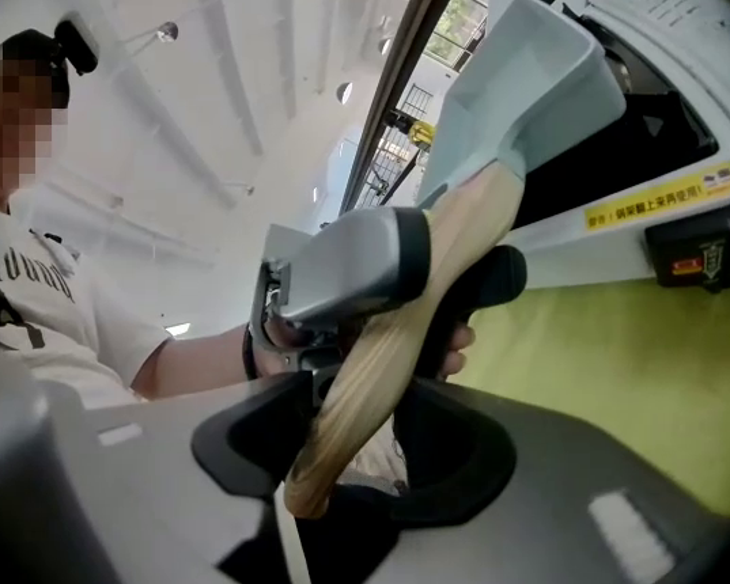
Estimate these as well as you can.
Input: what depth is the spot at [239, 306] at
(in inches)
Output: 168.2 in.
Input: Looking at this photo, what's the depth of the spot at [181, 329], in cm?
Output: 278.4 cm.
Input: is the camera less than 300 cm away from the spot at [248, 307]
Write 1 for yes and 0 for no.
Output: 0
